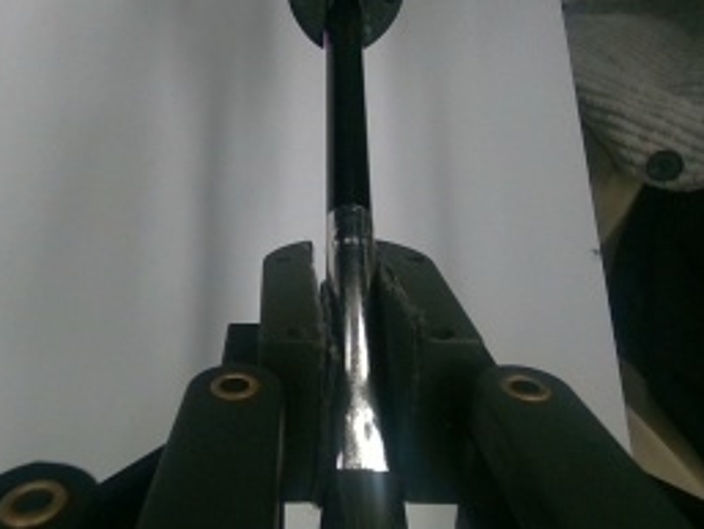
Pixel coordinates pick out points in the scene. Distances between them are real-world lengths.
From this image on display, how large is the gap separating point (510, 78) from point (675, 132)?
119mm

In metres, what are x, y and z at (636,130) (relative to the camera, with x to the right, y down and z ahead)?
(0.138, -0.066, 0.305)

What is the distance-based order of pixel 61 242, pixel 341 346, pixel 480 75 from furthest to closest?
pixel 480 75 > pixel 61 242 > pixel 341 346

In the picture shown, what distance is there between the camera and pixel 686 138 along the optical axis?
0.294m

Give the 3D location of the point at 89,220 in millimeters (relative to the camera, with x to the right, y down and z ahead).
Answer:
(-91, -15, 198)

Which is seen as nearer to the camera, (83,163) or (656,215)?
(83,163)

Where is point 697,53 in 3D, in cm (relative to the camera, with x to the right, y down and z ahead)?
(17.8, -11.0, 32.5)

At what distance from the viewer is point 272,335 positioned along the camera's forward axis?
0.079 meters

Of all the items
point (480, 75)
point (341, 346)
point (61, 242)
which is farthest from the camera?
point (480, 75)

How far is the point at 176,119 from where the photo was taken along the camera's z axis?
0.686 feet

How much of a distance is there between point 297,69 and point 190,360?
112 mm

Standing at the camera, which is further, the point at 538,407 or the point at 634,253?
the point at 634,253

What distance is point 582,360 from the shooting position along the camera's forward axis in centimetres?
20.3

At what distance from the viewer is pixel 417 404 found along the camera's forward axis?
0.257 ft

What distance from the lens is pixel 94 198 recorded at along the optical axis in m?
0.200

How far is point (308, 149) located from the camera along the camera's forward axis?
211 mm

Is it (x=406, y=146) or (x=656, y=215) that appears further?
(x=656, y=215)

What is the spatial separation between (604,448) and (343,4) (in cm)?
8.7

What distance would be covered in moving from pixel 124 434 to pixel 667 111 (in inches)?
11.20

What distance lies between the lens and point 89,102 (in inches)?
8.15

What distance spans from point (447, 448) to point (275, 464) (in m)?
0.028

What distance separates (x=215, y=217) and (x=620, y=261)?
0.774 feet

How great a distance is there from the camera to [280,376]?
7.8 centimetres
